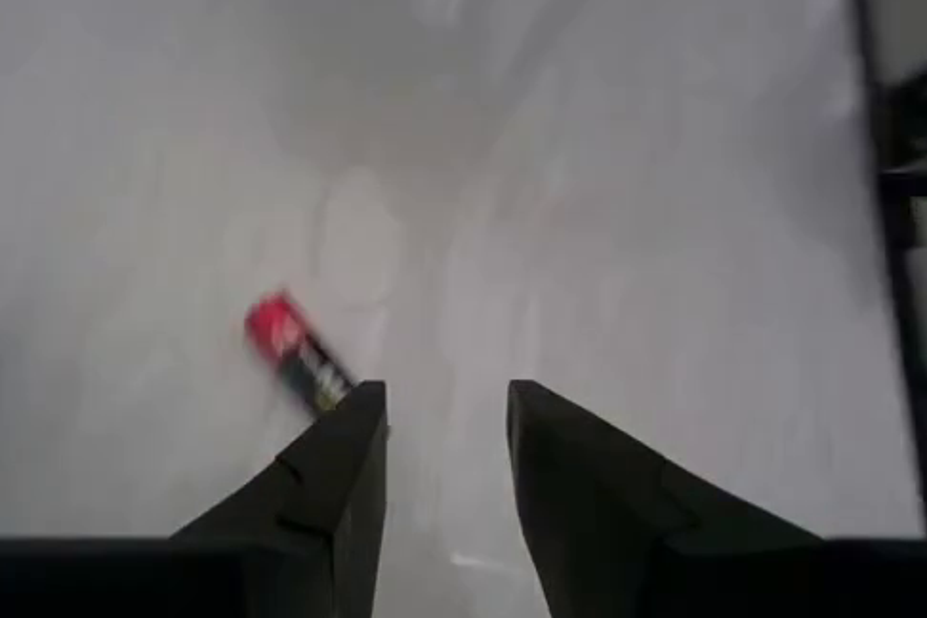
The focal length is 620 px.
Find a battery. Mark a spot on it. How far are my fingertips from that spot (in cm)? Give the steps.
Where the fingertips would meet: at (442, 409), depth ~ 11.0 cm
Battery: at (296, 355), depth ~ 17.0 cm
Forward = object depth - fingertip depth = 17.0 - 11.0 = 6.0 cm
Right of the fingertips ~ -3.5 cm
Down from the fingertips ~ -0.4 cm
Total distance = sqrt(forward**2 + right**2 + down**2) = sqrt(6.0**2 + (-3.5)**2 + (-0.4)**2) = 7.0 cm
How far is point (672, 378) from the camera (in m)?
0.211
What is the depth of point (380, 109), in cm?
21.8
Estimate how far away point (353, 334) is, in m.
0.189
